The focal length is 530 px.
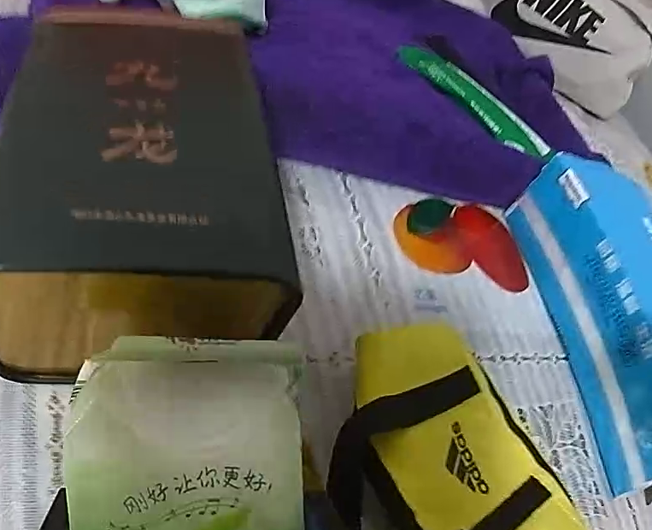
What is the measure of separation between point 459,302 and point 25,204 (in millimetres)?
182

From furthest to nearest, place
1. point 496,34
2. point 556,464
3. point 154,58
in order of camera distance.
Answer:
point 496,34 > point 556,464 > point 154,58

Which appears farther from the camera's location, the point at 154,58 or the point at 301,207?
the point at 301,207

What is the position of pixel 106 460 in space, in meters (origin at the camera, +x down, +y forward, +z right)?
(0.038, 0.092, -0.043)

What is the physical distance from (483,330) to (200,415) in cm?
15.8

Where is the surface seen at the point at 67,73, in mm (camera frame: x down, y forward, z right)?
(-60, 135, -71)

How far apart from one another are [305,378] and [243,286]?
69 mm

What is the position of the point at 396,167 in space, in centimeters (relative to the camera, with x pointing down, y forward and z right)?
(-4.7, 25.2, 3.5)

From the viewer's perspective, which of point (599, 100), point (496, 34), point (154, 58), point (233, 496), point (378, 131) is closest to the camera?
point (233, 496)

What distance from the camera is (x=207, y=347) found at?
111 millimetres

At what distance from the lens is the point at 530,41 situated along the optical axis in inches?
16.81

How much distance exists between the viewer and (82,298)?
108 millimetres

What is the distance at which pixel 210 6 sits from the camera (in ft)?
0.838

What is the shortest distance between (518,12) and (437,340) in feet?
1.221

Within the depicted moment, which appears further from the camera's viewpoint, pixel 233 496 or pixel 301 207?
pixel 301 207

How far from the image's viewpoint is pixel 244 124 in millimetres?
146

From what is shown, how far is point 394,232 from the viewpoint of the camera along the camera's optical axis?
0.785 feet

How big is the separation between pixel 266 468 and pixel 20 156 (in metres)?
0.095

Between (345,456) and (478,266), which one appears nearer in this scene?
(345,456)

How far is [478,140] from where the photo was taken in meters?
0.250

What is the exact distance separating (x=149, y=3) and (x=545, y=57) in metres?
0.291

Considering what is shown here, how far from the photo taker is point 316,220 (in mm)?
223

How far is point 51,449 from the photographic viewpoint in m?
0.129
